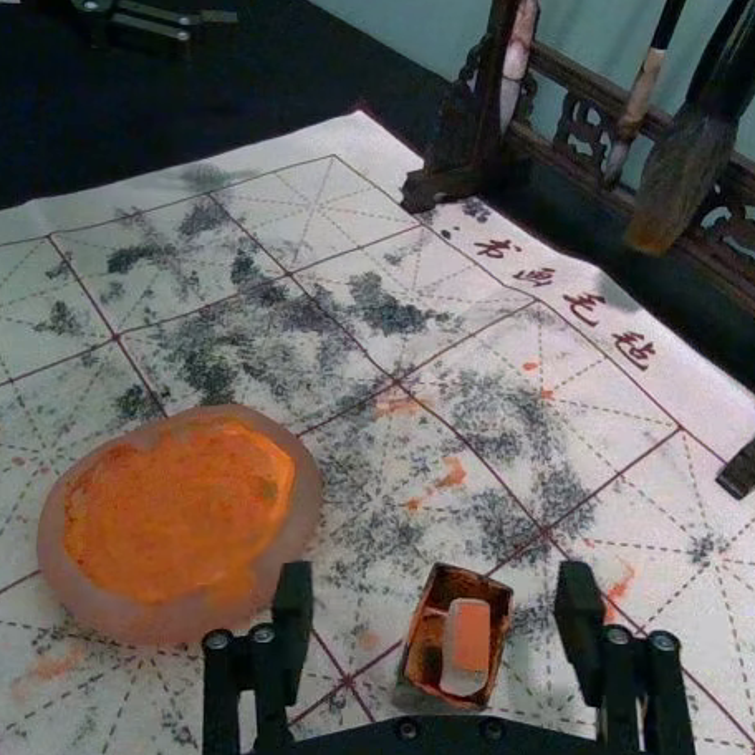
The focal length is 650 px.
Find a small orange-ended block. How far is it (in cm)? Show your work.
Pixel: (466, 641)
Endpoints: (444, 645), (489, 649)
Apparent size = sqrt((489 - 444)^2 + (649 - 645)^2) = 45 px
True size ≈ 1.1 cm
Distance from the camera = focal length * true size / apparent size = 650 * 1.1 / 45 = 15.9 cm
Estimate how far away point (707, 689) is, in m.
0.229
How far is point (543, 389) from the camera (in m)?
0.317
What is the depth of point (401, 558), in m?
0.252
